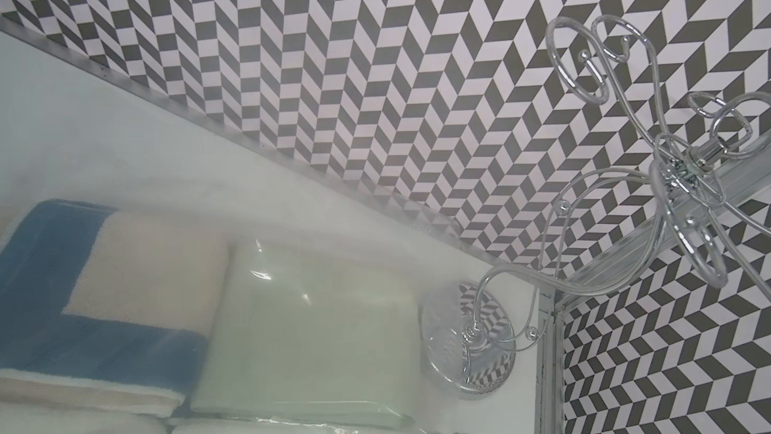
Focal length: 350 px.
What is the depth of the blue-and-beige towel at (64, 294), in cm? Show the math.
Actual span ≈ 18.8 cm
Edges: (60, 404), (69, 201)
Span in pixels = √((69 - 60)² + (404 - 201)²) = 203 px
Depth = focal length · actual span / span in pixels = 350 · 18.8 / 203 = 32.4 cm
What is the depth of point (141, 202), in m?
0.395
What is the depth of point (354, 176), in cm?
52.9
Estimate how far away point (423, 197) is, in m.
0.528
